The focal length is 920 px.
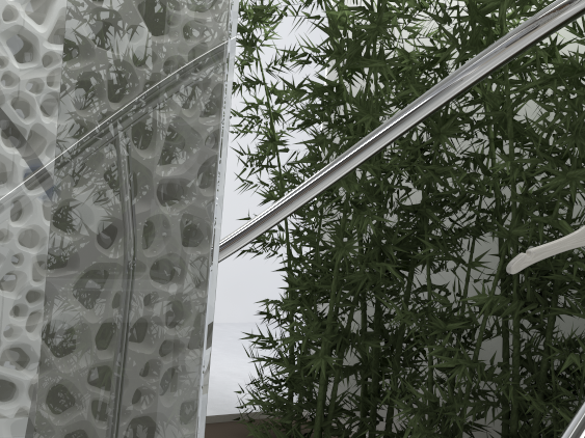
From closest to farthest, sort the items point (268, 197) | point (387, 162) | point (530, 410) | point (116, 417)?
point (116, 417) < point (530, 410) < point (387, 162) < point (268, 197)

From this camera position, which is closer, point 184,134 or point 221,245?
point 184,134

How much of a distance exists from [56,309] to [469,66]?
1.27 m

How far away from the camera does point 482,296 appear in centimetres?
382

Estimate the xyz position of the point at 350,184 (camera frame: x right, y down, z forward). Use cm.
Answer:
(26, -16, 420)

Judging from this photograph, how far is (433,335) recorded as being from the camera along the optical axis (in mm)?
4139

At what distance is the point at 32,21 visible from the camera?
1.43m

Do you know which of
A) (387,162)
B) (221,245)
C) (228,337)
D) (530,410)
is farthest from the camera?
(228,337)

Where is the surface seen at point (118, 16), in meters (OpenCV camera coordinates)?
(-0.29, -0.34, 1.52)

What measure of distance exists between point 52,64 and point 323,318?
10.1ft

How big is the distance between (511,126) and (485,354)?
5.03 ft

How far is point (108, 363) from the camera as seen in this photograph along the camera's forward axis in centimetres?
155

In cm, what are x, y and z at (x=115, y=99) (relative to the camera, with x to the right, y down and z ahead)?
(-30, -20, 153)

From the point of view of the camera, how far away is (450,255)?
13.8ft

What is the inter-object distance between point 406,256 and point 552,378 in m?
0.96

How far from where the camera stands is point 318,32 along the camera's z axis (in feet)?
34.2

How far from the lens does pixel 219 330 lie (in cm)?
936

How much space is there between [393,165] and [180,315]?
2.81m

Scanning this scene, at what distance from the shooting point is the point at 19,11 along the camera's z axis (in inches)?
55.9

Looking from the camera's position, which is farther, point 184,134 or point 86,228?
point 184,134

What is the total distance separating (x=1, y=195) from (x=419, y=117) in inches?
52.4

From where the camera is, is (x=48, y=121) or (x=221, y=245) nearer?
(x=48, y=121)

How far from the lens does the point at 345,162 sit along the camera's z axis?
8.68 feet
